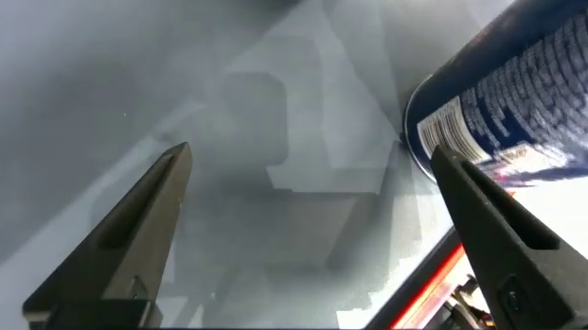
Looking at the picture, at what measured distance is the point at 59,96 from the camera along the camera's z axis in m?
0.162

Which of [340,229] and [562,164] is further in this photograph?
[340,229]

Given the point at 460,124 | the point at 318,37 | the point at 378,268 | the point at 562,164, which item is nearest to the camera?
the point at 562,164

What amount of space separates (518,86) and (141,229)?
0.112 m

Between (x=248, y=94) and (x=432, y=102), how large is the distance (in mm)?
89

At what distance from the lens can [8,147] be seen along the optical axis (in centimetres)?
15.6

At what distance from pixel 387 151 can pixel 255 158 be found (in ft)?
0.219

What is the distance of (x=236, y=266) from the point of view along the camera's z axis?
145mm

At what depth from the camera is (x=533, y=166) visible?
0.098 metres

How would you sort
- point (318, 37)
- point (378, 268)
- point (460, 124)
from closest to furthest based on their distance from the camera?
point (460, 124) < point (378, 268) < point (318, 37)

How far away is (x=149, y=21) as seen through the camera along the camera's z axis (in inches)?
6.72

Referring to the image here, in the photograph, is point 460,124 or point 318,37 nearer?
point 460,124

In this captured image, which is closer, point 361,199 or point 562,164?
point 562,164

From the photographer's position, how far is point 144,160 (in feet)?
0.509

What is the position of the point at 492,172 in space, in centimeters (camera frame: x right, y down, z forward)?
(7.4, 0.3, 11.5)

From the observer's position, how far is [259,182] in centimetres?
15.3

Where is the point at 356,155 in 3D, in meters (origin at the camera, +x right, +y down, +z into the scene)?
(0.031, -0.005, 0.156)

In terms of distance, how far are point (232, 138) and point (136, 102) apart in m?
0.055

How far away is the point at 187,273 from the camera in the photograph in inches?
5.66

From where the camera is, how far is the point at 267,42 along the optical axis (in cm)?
16.9

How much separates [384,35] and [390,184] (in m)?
0.083

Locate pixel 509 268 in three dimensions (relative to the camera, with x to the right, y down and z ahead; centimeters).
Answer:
(5.6, 2.7, 8.1)

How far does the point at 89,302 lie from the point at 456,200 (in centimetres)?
10.9
